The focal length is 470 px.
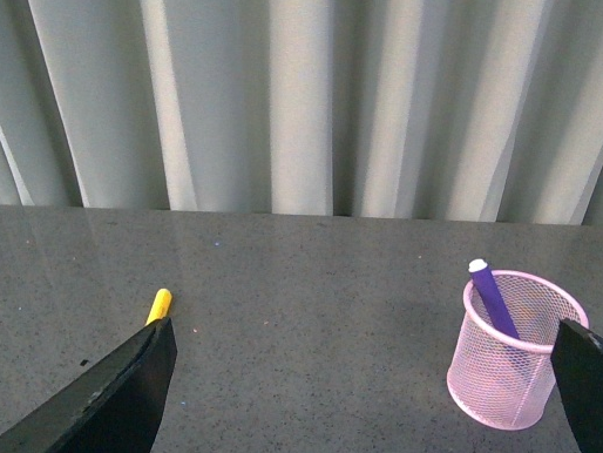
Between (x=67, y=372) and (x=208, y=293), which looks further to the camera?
(x=208, y=293)

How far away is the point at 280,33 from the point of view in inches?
21.56

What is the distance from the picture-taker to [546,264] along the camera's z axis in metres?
0.57

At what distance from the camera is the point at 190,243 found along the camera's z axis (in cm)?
60.0

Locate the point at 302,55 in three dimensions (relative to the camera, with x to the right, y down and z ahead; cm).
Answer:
(0.1, -19.9, 55.0)

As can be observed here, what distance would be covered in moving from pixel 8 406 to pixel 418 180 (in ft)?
1.75

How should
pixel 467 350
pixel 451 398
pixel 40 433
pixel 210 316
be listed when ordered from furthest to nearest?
1. pixel 210 316
2. pixel 451 398
3. pixel 467 350
4. pixel 40 433

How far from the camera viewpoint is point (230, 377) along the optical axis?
41.0cm

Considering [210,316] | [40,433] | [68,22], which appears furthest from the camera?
[68,22]

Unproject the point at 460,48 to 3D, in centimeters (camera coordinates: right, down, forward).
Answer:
(19.8, -22.1, 58.0)

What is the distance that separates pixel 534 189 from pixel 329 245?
0.32m

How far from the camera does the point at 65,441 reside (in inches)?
2.54

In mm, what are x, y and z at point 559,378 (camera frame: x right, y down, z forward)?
(54, 32, 95)

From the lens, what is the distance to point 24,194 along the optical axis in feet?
2.18

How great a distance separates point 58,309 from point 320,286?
276 millimetres

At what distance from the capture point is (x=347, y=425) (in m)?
0.37

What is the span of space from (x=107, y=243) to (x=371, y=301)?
0.34 m

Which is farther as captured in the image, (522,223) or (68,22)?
(522,223)

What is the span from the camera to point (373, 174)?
641mm

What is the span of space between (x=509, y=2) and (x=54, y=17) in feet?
1.66

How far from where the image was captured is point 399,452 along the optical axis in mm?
348

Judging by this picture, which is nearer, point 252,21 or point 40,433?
point 40,433

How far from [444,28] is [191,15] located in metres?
0.29
